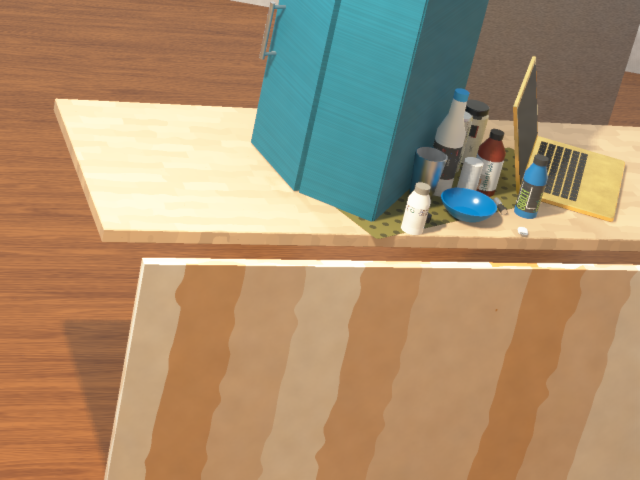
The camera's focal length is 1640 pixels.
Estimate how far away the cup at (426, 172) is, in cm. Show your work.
Real size ≈ 5.5 cm
Opposite edges: (413, 170), (440, 175)
Apparent size = sqrt((440 - 413)^2 + (175 - 170)^2) = 27 px
Distance from the camera = focal length * real size / apparent size = 1640 * 5.5 / 27 = 334.1 cm
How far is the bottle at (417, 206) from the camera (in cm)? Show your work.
Real size ≈ 10.5 cm
Opposite edges: (410, 233), (424, 183)
Apparent size = sqrt((424 - 410)^2 + (233 - 183)^2) = 52 px
Distance from the camera = focal length * real size / apparent size = 1640 * 10.5 / 52 = 331.2 cm
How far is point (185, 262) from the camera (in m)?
2.776
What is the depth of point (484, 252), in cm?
524.5
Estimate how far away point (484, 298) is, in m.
3.006
